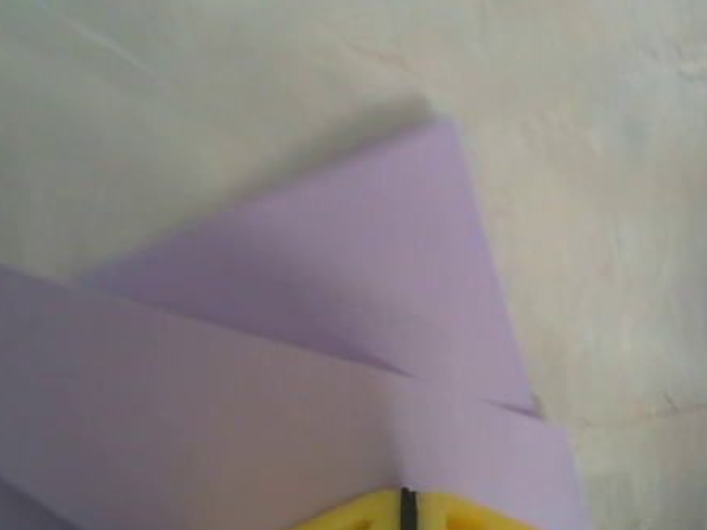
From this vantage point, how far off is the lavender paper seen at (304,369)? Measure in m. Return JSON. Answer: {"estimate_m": 0.083}
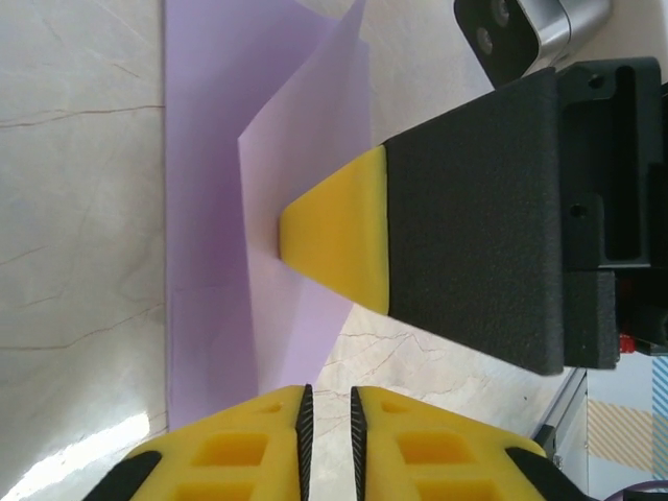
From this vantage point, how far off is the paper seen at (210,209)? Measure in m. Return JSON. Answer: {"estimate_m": 0.125}
